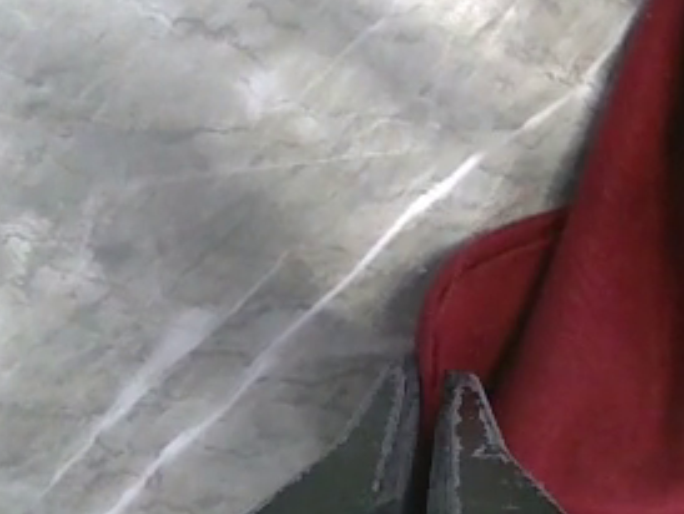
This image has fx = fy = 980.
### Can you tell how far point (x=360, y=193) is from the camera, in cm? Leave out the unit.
15.4

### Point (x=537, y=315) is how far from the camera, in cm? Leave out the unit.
16.6

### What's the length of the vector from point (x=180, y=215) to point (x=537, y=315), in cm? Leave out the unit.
6.2

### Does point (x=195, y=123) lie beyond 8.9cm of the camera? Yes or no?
yes

